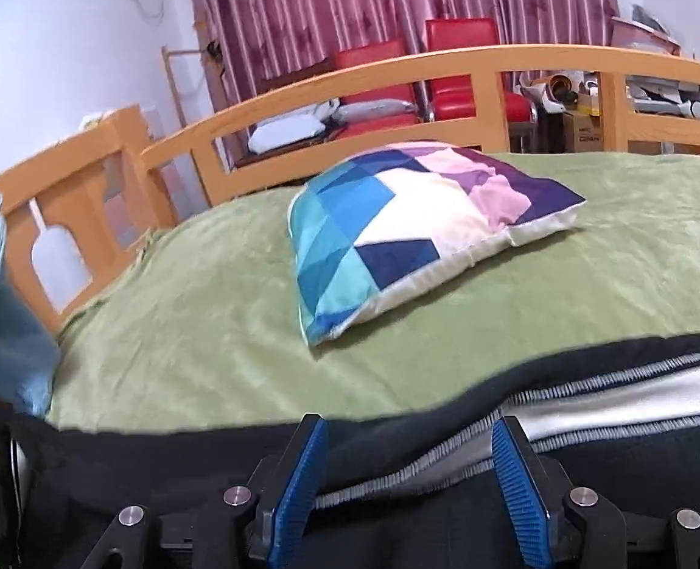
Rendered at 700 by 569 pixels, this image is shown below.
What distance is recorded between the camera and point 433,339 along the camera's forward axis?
32.9 centimetres

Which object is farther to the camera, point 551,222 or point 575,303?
point 551,222

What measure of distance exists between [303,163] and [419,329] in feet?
1.919

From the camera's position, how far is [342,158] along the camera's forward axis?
31.58 inches

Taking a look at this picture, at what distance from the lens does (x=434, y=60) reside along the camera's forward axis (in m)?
0.623

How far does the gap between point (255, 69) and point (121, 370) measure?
2.013 m

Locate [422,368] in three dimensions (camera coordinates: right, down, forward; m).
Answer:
(0.060, 0.069, 0.301)

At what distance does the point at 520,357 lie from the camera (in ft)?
0.910

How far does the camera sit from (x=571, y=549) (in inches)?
1.95

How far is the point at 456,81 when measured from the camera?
159.2 cm

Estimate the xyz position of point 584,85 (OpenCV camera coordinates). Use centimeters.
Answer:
(88.3, -84.1, 114.0)

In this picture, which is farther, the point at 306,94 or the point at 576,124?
the point at 576,124

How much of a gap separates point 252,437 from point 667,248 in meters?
0.494

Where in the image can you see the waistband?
(646, 394)

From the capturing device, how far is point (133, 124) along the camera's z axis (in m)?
0.830

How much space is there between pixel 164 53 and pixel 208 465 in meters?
2.089

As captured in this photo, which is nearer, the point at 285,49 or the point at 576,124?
the point at 576,124

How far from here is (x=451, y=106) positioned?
135.5 centimetres
